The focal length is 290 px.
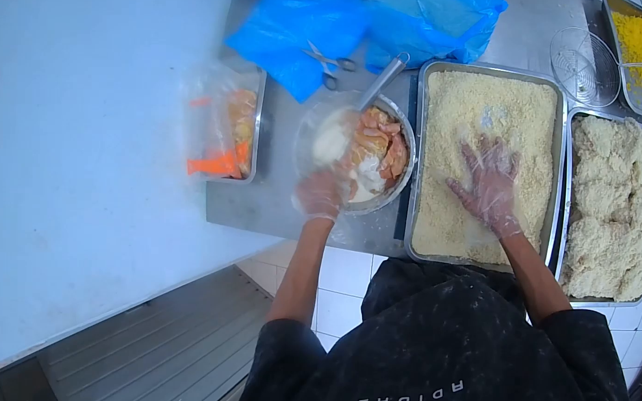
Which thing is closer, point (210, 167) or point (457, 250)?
point (457, 250)

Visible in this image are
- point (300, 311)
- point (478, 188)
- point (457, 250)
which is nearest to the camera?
point (300, 311)

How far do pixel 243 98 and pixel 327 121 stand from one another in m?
0.248

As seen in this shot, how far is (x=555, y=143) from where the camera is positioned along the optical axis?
1.275 ft

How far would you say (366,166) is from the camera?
52.7 cm

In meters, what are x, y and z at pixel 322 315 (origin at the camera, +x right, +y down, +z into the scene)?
(0.001, 0.677, 1.585)

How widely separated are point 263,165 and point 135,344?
0.993 metres

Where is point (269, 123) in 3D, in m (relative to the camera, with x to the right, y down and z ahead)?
(-0.131, -0.196, 0.691)

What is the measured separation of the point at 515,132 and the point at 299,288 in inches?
18.44

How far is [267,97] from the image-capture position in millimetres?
689

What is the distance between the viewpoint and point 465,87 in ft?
1.516

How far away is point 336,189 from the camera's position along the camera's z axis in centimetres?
50.8

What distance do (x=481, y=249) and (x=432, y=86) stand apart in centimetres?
33.0

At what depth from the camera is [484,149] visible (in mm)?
441

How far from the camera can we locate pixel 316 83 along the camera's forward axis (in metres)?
0.610

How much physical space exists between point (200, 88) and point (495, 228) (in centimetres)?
71.9

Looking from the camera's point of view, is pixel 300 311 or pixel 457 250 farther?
pixel 457 250

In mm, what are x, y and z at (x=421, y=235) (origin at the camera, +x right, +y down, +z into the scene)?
(194, 66, 524)

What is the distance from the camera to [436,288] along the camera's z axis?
0.340 m

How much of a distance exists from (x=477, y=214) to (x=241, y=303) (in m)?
1.424

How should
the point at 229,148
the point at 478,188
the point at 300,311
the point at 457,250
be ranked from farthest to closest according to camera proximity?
1. the point at 229,148
2. the point at 457,250
3. the point at 478,188
4. the point at 300,311

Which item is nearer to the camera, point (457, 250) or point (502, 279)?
point (502, 279)

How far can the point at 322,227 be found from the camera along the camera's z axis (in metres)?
0.460
